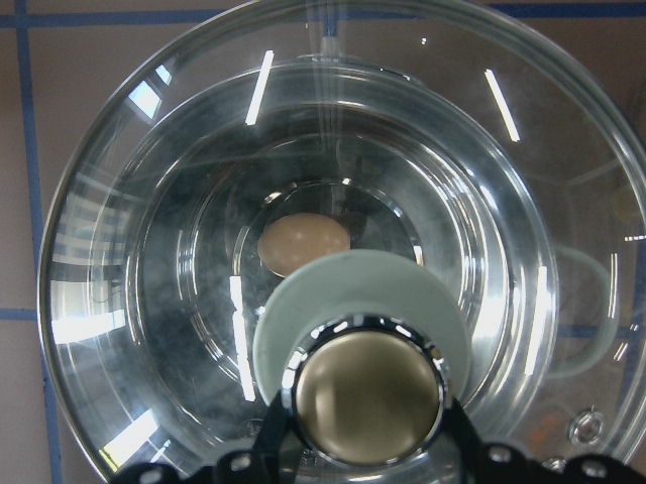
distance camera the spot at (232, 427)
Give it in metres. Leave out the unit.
0.235

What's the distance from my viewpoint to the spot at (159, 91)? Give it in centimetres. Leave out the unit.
18.9

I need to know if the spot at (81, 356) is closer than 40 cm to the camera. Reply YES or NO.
YES

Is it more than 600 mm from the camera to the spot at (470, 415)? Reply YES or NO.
NO

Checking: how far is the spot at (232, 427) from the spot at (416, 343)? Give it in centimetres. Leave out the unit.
14.5

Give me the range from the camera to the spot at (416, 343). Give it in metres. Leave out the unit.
0.129

